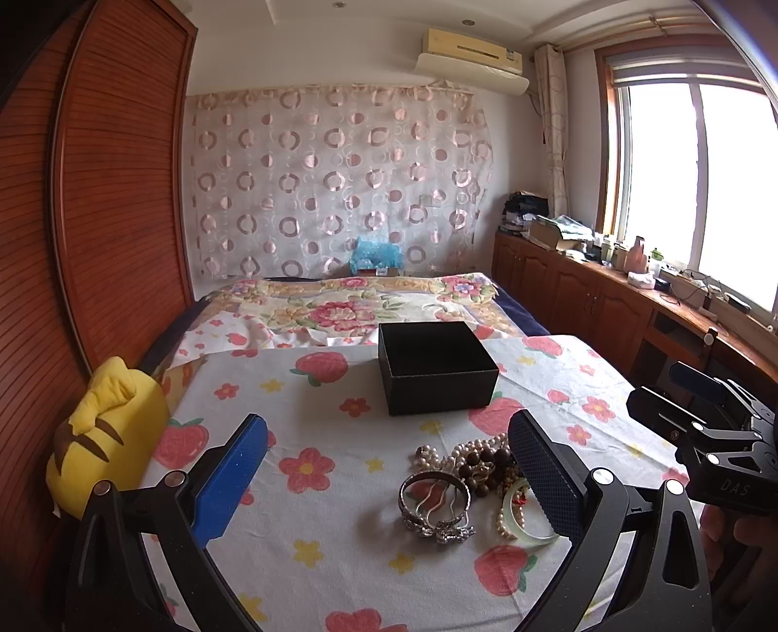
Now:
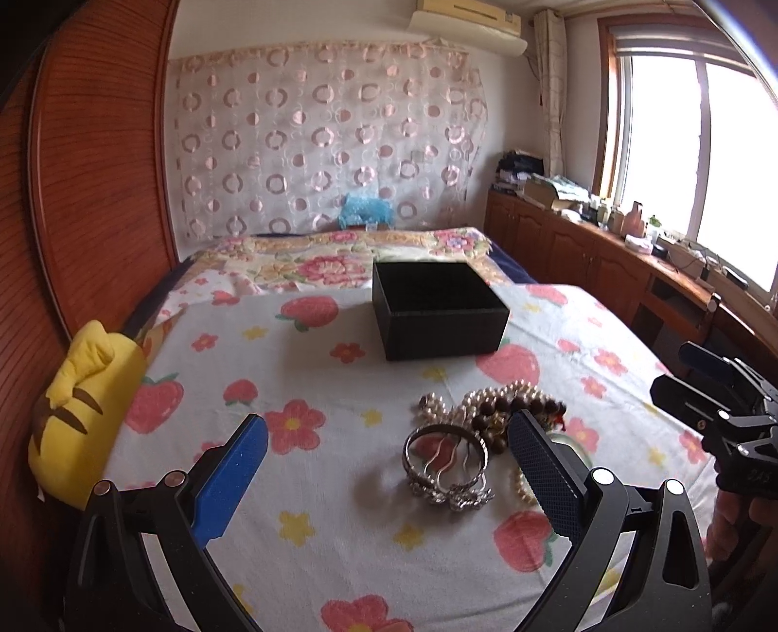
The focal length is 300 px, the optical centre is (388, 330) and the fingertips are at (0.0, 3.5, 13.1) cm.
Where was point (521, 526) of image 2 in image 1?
[500, 558]
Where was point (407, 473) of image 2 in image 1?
[401, 511]
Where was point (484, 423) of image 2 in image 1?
[469, 471]
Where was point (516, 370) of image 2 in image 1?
[506, 421]
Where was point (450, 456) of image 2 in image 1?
[439, 499]
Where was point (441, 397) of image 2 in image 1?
[435, 448]
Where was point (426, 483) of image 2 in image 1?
[417, 520]
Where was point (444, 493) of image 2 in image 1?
[432, 529]
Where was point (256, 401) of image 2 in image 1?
[274, 447]
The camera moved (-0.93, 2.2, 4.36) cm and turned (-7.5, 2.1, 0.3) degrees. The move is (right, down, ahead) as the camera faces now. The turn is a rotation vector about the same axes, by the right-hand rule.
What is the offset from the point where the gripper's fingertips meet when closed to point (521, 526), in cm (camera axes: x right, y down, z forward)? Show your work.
In image 1: (500, 558)
Lens distortion: large, but it has little effect on this depth
Corrected for the turn = (500, 558) rotated by (7.5, -2.1, -0.3) degrees = (480, 499)
Disparity in x = 480 - 521 = -41 px
Pixels from centre = 480 - 388 = 92 px
Depth = (focal length * move right - pixels from centre * move ahead) / disparity = (300 * (-0.93) - 92 * 4.36) / (-41) = (-279 - 401.12) / (-41) = -680.12 / (-41) = 16.6 cm
Right of the camera ~ 9.6 cm
Down from the camera ~ 14.1 cm
From the fingertips = (right, down, depth) - fingertips = (9.6, 14.1, 16.6) - (0.0, 3.5, 13.1) = (9.6, 10.6, 3.5) cm
If I closed now, would that point be between the fingertips? no
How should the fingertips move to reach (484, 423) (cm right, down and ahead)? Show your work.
In image 1: (469, 471)
Lens distortion: too large to triangulate
Depth by eye ~ 21.6 cm
Right of the camera ~ 7.4 cm
Down from the camera ~ 7.1 cm
From the fingertips = (right, down, depth) - fingertips = (7.4, 7.1, 21.6) - (0.0, 3.5, 13.1) = (7.4, 3.6, 8.5) cm
If I closed now, would that point be between the fingertips? no
